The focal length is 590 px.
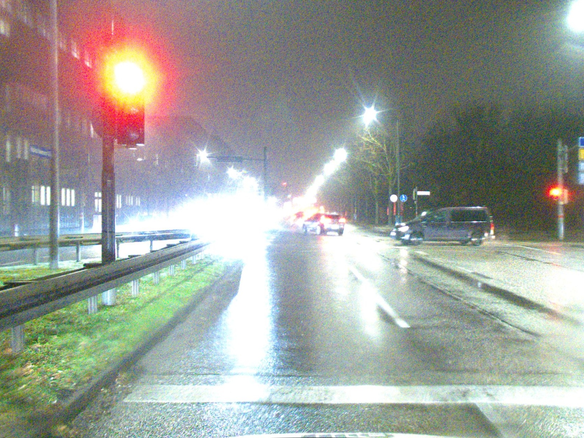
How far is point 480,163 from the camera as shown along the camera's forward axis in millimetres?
62855

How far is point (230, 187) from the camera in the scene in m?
42.1

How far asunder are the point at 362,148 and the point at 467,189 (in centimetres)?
2015

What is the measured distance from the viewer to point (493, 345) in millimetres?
7034

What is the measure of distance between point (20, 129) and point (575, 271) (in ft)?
159

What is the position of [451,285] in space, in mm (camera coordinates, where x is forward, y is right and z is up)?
(12743, 3482, -1383)

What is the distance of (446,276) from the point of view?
1439 centimetres

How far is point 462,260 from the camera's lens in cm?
1896

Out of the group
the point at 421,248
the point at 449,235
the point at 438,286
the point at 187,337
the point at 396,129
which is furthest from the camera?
the point at 396,129

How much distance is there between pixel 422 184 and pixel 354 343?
131 feet

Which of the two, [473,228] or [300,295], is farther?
[473,228]

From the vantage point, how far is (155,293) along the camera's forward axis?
978 cm

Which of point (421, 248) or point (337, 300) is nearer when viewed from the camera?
point (337, 300)

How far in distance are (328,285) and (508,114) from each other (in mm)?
47071

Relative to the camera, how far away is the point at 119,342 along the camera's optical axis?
627cm

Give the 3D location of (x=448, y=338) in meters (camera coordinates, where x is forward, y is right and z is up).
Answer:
(7.47, 2.00, -1.46)

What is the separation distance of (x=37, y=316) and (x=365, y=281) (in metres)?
9.23

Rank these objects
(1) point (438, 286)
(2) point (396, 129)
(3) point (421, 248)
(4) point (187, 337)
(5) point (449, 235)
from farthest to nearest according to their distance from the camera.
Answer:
(2) point (396, 129), (5) point (449, 235), (3) point (421, 248), (1) point (438, 286), (4) point (187, 337)

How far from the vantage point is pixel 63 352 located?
561cm

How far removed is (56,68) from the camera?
1323 cm

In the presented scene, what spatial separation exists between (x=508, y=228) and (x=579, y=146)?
24.8 metres

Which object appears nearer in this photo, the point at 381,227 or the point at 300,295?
the point at 300,295

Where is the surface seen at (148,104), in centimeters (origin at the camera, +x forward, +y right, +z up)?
(881, -213, 161)
